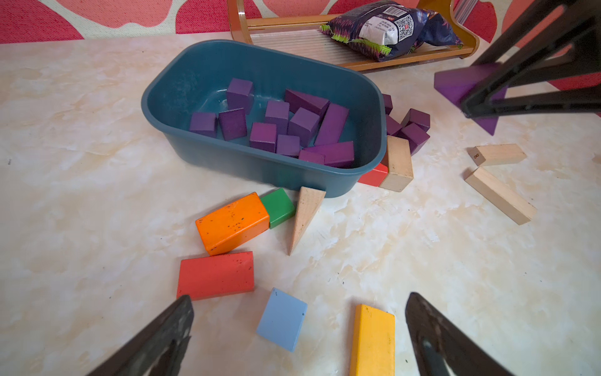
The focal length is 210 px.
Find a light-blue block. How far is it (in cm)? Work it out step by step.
Position in the image: (282, 318)
Edge pixels: (264, 312), (301, 327)
Apparent size = √((301 − 264)² + (327 − 312)²) = 40 px
Physical size ≈ 2.9 cm
Distance from the camera = focal length × physical size / apparent size = 210 × 2.9 / 40 = 15.2 cm
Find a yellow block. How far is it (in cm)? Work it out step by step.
Position in the image: (373, 342)
Edge pixels: (352, 339), (394, 341)
Apparent size = √((394 − 352)² + (341 − 339)²) = 42 px
Physical size ≈ 3.3 cm
Distance from the camera = focal length × physical size / apparent size = 210 × 3.3 / 42 = 16.5 cm
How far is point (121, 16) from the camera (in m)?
0.38
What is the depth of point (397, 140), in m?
0.27
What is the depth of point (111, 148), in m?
0.24
